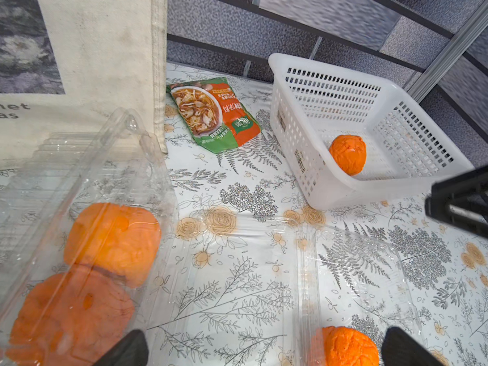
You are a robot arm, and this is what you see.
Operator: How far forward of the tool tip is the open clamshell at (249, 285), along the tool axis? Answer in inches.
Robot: 5.6 in in the pointing direction.
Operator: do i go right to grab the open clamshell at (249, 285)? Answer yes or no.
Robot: No
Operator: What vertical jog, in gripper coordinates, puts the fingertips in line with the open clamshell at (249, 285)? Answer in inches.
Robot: It's 4.6 in down in the gripper's frame.
